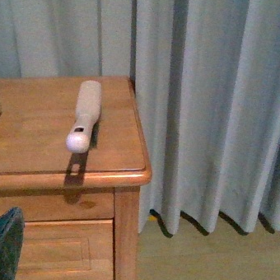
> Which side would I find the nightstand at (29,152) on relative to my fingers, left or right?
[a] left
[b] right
[a] left
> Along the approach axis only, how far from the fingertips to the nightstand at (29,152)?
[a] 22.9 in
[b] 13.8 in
[b] 13.8 in
